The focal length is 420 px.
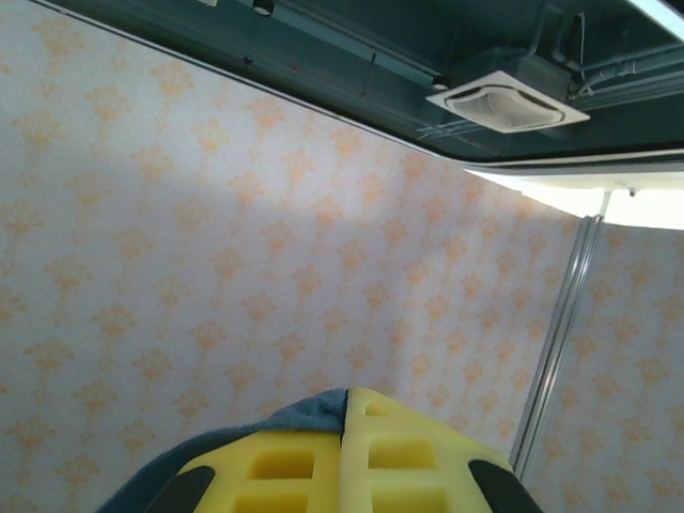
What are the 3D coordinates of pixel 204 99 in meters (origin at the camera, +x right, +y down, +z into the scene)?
(-0.197, -0.235, 0.623)

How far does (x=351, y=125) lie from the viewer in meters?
0.715

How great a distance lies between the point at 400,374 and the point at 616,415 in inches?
17.44

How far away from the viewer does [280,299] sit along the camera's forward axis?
0.723 metres

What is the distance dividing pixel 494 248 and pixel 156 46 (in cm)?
70.7

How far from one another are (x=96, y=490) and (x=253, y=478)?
774 millimetres

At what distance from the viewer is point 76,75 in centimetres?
55.9

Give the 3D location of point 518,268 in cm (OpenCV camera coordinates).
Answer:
(39.6, 2.4, 91.1)

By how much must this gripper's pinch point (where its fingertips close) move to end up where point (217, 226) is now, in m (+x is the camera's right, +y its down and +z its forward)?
(-0.189, -0.084, 0.569)

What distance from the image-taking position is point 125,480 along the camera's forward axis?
67.4 cm

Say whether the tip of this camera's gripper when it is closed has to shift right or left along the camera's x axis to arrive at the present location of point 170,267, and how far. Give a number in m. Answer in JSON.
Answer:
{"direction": "left", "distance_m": 0.258}

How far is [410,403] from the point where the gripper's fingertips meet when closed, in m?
0.831

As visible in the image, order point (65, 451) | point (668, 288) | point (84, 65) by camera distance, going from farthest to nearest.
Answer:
point (668, 288), point (65, 451), point (84, 65)

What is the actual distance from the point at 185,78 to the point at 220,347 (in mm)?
421

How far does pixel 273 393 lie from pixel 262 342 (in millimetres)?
100

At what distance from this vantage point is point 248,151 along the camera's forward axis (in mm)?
660

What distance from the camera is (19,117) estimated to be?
544mm

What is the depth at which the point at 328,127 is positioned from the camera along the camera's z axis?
0.701 metres

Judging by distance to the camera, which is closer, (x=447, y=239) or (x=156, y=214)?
(x=156, y=214)

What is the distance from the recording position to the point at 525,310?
93.9cm

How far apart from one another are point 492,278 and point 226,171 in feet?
1.908

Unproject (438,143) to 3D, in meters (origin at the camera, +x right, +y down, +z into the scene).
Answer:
(0.182, -0.204, 0.750)

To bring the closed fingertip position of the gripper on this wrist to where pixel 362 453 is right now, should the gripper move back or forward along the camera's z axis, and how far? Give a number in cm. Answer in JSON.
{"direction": "back", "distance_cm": 2.7}

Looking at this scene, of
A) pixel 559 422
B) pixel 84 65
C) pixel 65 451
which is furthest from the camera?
pixel 559 422

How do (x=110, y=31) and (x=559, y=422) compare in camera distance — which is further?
(x=559, y=422)

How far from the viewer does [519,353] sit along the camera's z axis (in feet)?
3.134

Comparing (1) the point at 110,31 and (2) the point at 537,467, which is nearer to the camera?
(1) the point at 110,31
